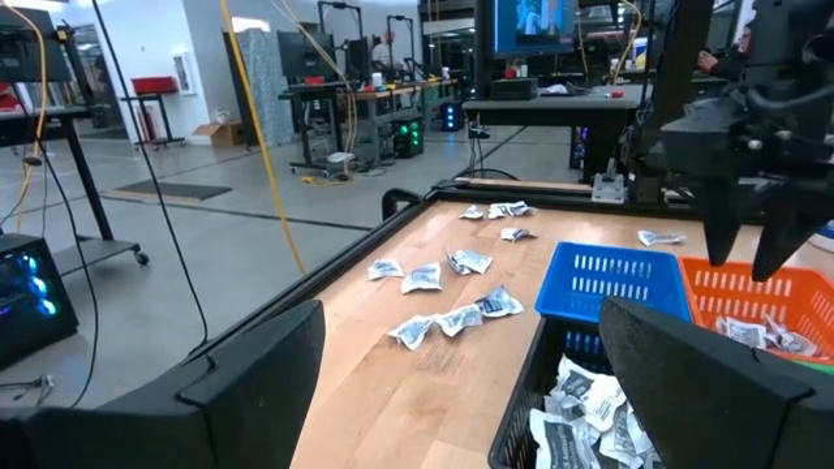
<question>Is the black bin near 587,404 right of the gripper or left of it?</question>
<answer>Right</answer>
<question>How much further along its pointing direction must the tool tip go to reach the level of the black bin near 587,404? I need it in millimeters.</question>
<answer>129mm</answer>
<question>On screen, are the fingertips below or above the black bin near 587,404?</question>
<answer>Above</answer>
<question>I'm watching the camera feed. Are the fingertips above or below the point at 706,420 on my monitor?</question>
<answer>Above</answer>
